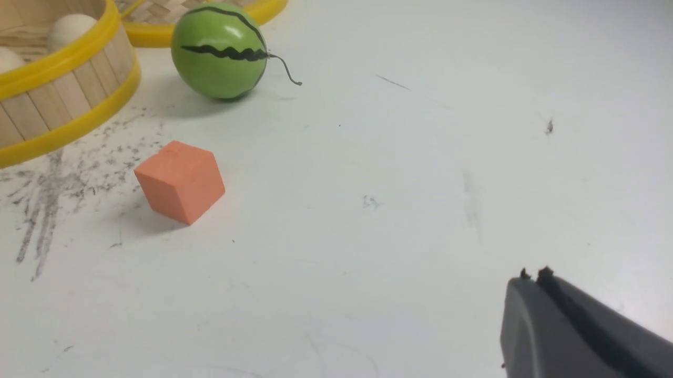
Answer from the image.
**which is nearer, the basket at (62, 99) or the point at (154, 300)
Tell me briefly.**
The point at (154, 300) is the nearer one.

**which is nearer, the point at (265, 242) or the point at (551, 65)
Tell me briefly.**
The point at (265, 242) is the nearer one.

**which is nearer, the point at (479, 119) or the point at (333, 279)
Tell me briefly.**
The point at (333, 279) is the nearer one.

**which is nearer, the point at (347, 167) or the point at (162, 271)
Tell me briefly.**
The point at (162, 271) is the nearer one.

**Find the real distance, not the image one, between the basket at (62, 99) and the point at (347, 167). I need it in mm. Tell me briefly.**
I get 228 millimeters.

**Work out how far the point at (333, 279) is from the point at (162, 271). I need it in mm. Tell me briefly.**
That's roughly 103 millimeters.

